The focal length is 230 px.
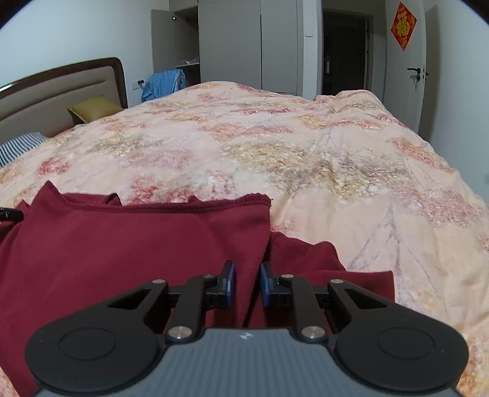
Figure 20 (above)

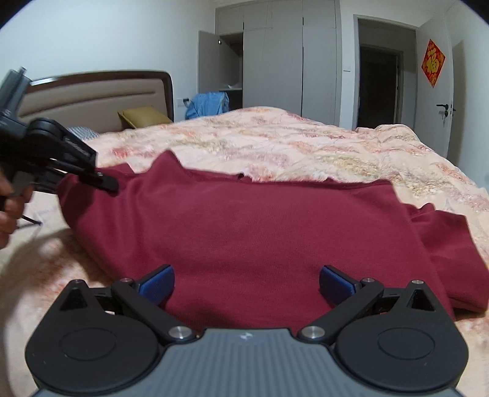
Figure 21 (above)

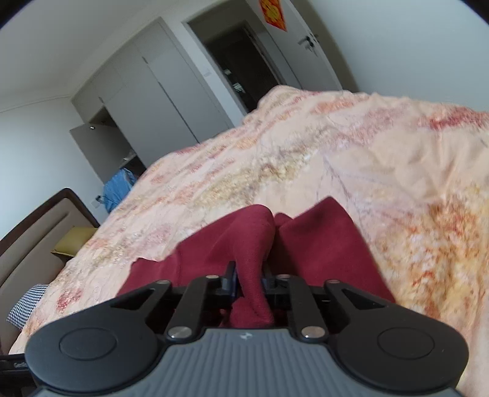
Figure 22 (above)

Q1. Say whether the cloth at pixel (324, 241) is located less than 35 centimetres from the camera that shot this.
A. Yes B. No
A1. A

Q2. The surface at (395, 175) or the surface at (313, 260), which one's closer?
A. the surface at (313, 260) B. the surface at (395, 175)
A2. A

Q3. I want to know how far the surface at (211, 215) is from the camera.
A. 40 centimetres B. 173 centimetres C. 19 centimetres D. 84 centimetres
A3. A

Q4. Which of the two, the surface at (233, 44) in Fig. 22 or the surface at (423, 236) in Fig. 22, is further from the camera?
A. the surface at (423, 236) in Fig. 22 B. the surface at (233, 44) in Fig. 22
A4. B

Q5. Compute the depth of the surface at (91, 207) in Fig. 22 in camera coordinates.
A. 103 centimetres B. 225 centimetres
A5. B

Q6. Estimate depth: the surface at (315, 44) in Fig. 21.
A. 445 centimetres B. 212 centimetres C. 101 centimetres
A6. B

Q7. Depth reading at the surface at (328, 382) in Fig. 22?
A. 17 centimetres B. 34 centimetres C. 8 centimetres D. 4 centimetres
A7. D

